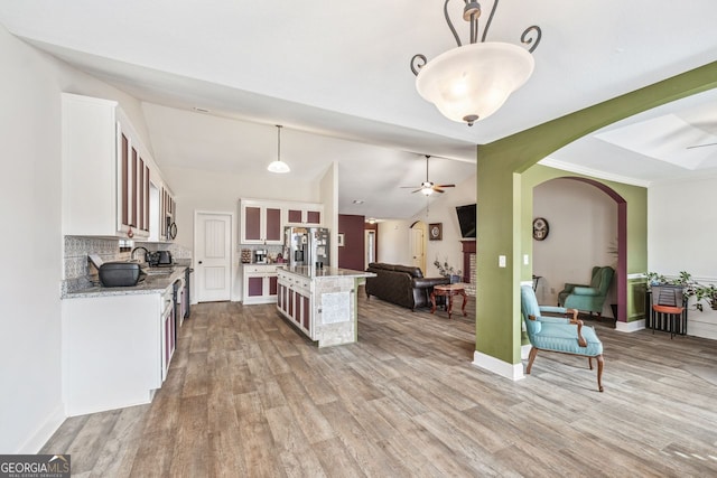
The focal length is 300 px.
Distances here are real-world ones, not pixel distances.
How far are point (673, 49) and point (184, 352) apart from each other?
5073 millimetres

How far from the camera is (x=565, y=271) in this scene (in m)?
6.07

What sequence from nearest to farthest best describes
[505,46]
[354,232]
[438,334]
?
[505,46] < [438,334] < [354,232]

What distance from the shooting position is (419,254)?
10.3m

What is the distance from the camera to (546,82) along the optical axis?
7.27 feet

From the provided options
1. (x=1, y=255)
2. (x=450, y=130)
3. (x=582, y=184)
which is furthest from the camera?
(x=582, y=184)

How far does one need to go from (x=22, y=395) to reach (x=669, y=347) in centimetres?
662

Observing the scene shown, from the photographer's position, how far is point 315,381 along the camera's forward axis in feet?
9.68

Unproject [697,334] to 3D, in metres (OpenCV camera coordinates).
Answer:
(5.16, 1.45, 4.61)

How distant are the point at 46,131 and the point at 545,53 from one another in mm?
3337

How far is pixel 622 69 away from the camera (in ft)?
6.58

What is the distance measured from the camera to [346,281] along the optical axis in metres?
4.08

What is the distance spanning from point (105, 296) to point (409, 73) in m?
2.88

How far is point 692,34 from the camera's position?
1.68m

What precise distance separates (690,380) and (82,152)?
5887mm

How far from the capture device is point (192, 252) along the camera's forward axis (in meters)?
6.58

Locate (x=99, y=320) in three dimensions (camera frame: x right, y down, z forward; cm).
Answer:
(-202, 64, 236)

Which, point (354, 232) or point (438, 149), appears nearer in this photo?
point (438, 149)

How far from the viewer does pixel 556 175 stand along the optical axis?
13.1 feet

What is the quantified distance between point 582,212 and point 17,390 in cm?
761

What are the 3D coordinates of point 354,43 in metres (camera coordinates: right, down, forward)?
(-0.02, -1.24, 1.92)

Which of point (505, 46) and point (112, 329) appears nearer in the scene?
point (505, 46)

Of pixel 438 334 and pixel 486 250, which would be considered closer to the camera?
pixel 486 250
